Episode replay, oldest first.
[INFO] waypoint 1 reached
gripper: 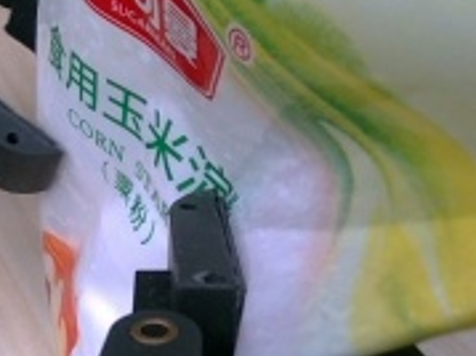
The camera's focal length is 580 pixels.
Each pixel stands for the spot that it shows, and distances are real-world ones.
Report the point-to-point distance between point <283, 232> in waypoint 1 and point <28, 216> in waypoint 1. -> 180 millimetres.
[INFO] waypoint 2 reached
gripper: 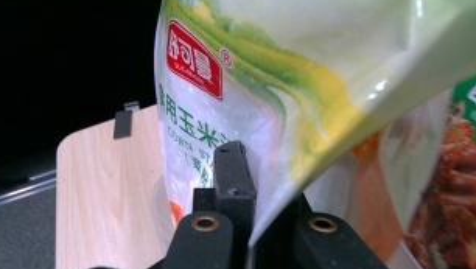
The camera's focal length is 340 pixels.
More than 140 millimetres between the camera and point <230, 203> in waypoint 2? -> Nope.
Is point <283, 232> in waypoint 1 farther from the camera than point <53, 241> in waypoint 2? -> Nope.
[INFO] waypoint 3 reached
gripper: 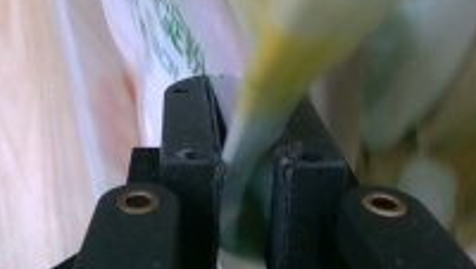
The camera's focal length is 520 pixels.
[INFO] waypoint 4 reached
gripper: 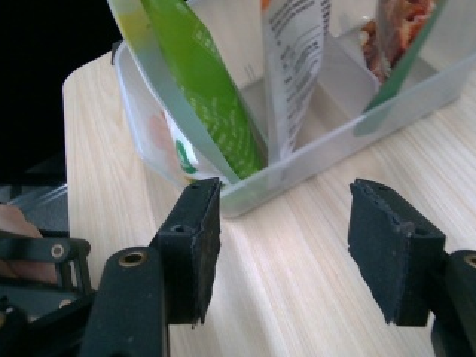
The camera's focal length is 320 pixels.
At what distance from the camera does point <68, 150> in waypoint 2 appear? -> 393 millimetres.
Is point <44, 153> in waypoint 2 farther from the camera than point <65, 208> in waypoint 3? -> Yep.
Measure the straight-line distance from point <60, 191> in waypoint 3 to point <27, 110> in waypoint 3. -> 45 millimetres.
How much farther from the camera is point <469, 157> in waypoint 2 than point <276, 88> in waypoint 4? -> 53 millimetres.
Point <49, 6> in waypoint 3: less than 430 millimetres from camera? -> Yep.
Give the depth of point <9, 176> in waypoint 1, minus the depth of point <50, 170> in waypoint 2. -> -1062 millimetres.
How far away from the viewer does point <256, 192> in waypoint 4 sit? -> 225 millimetres.
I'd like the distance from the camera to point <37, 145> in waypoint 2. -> 995 millimetres.
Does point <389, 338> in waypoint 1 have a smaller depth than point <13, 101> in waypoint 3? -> Yep.
